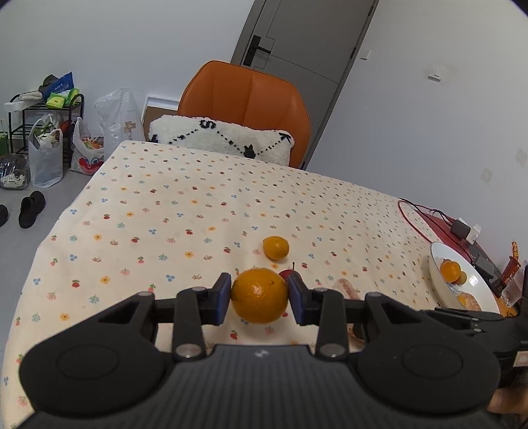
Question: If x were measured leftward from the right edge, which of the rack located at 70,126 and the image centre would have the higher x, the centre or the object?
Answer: the object

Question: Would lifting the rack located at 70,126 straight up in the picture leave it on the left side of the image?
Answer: yes

